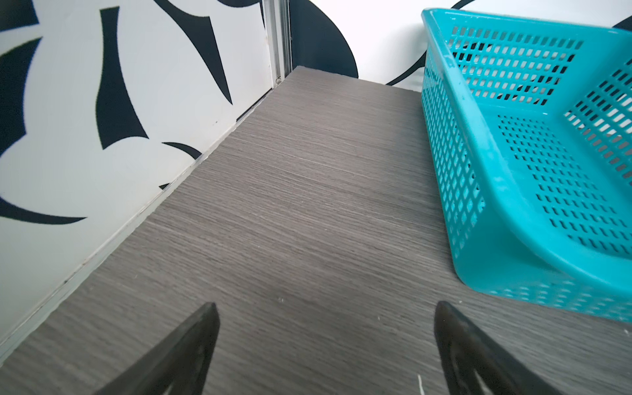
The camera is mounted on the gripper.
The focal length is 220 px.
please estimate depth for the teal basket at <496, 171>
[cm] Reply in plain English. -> Close to 10.8 centimetres.
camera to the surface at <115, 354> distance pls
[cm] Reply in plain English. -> Looks like 13.7 centimetres.
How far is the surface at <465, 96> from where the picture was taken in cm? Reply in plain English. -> Depth: 15.6 centimetres.
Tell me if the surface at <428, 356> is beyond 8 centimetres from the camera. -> yes
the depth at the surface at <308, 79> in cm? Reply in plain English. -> It's about 40.0 centimetres away.
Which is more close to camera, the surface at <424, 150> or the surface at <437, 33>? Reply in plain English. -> The surface at <437, 33> is in front.
